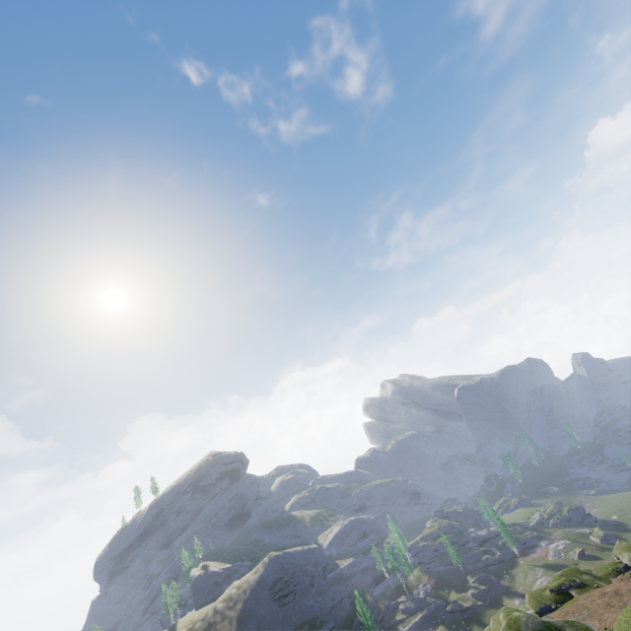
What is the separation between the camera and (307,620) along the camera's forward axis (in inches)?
3135

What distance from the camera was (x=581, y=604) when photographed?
1505 inches

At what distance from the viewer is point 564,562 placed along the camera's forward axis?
260 ft

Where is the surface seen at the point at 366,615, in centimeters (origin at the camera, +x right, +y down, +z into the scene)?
(1258, 7440, 7819)

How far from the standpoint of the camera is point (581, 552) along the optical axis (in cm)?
7869

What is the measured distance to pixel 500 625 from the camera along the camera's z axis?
1654 inches

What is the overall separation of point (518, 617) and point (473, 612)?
2797 inches

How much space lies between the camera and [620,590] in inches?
1507

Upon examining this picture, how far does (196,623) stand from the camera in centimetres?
7888

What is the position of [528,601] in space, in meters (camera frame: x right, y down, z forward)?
(28.84, 38.70, 42.62)

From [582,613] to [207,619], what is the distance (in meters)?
83.5

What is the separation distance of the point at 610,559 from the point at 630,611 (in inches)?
3095

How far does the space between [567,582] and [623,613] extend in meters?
25.6

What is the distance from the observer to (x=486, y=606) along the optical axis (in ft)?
255

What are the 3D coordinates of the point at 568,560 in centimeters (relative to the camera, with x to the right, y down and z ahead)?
(6367, 6169, 7944)

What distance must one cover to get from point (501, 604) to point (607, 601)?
5536 cm

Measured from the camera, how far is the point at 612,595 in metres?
37.8
